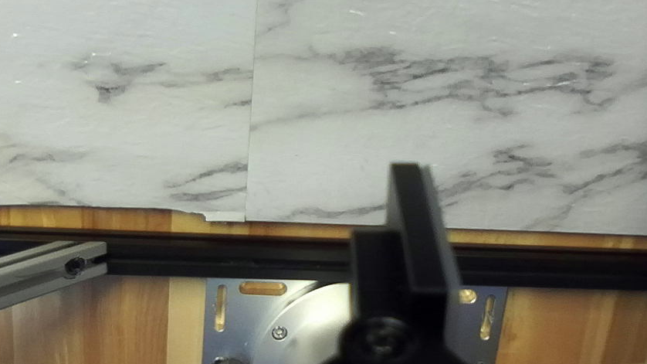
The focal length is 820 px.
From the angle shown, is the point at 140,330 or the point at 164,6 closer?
the point at 164,6

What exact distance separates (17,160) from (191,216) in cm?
10.2

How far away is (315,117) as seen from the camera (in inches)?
18.30

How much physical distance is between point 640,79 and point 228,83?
24.1 centimetres

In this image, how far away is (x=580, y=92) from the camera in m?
0.48

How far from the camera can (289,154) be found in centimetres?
47.1

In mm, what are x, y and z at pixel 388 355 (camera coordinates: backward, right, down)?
(-100, 8, 21)

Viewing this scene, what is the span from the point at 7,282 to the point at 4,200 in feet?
0.19

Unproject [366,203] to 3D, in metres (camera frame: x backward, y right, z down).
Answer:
(-0.486, 0.025, 0.013)

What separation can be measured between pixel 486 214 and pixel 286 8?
17.5cm

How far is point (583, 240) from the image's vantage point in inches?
20.21

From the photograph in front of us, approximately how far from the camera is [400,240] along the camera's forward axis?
0.387 feet

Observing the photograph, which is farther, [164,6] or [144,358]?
[144,358]

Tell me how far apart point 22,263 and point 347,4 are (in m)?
0.22

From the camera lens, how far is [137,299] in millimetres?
494

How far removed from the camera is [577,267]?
51.3 centimetres

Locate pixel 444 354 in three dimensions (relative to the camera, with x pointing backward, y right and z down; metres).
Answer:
(-0.100, 0.015, 0.021)

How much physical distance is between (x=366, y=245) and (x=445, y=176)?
1.186ft

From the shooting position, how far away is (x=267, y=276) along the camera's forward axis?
48.8 centimetres

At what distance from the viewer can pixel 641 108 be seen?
19.19 inches
